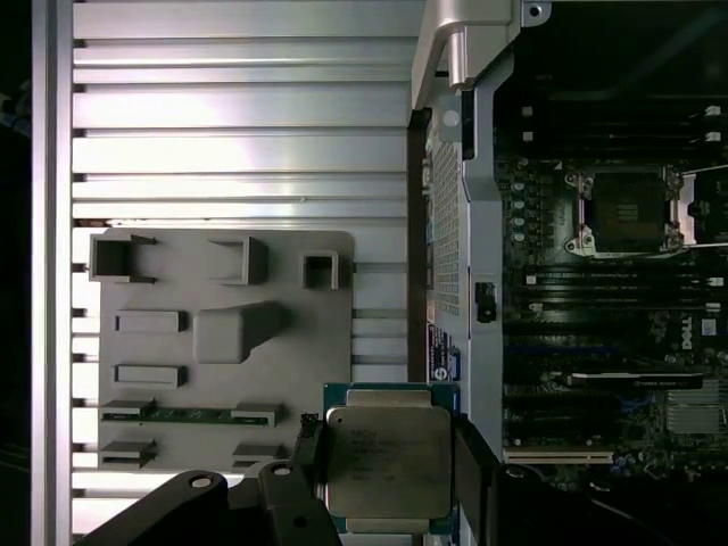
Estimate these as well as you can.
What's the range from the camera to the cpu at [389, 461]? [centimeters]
15.1 centimeters.
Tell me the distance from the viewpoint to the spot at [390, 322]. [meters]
0.389 meters.
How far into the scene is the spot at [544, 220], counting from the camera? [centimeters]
36.2 centimeters.
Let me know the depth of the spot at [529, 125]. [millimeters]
364 millimeters.
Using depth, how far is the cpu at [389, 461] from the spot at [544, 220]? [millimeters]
276 millimeters.
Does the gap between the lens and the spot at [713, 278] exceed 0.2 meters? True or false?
True.
